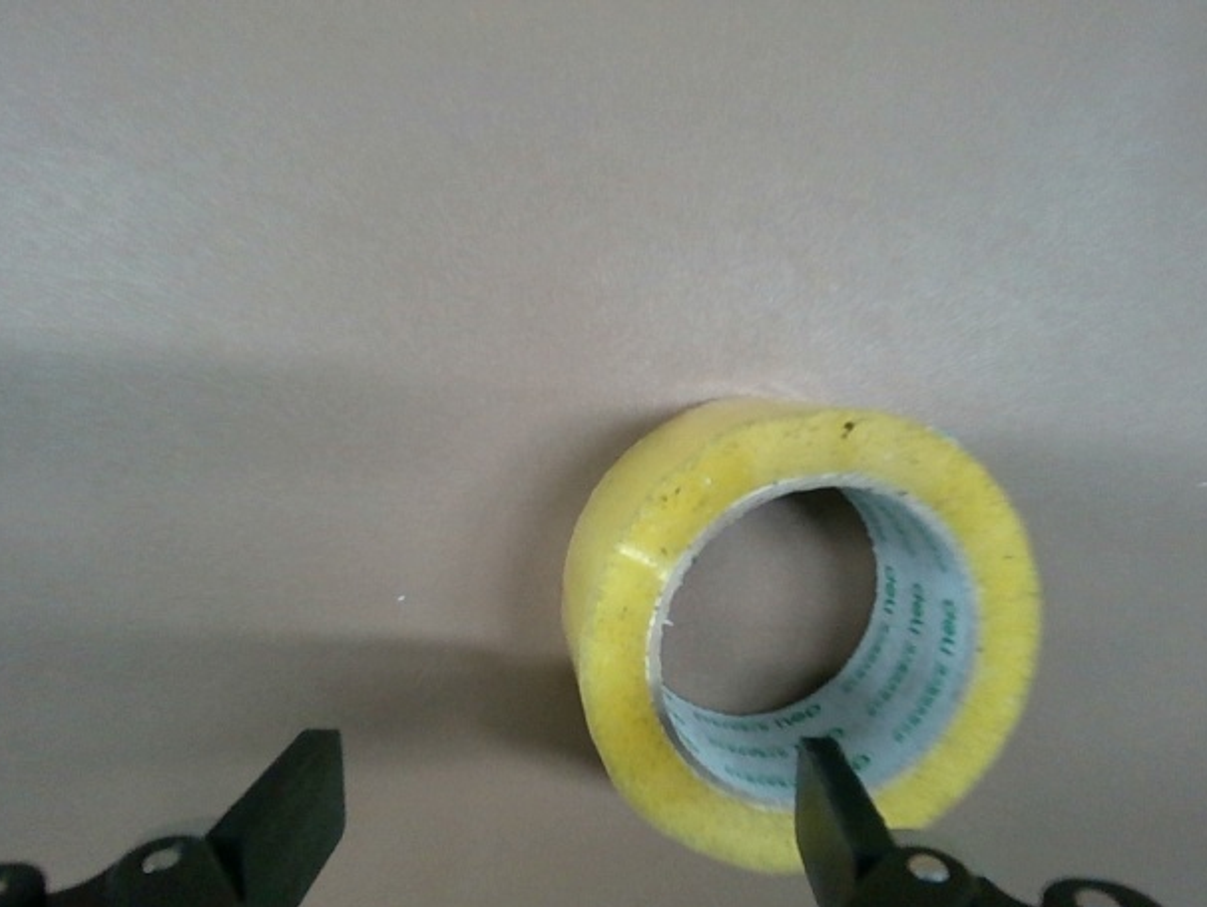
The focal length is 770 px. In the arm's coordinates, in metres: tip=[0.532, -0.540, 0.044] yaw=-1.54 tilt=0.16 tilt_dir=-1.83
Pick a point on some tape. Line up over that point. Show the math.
Tape: pixel (632, 581)
Spot straight below the gripper: (554, 692)
Gap right in the picture ≈ 0.013 m
Gap up in the picture ≈ 0.043 m
Picture right, in the arm's axes = (cos(yaw), sin(yaw)) = (cos(-1.54), sin(-1.54)) = (0.031, -1.000)
Picture up, in the arm's axes = (-sin(yaw), cos(yaw)) = (1.000, 0.031)
Move = gap right * picture right + gap up * picture up = 0.013 * (0.031, -1.000) + 0.043 * (1.000, 0.031) = (0.043, -0.012) m
Goal = tip + move = (0.532, -0.540) + (0.043, -0.012) = (0.575, -0.552) m
Length of the move = sqrt(0.043^2 + (-0.012)^2) = 0.045 m
Lined up before the move (within 0.02 m)? 0.045 >= 0.02, so no
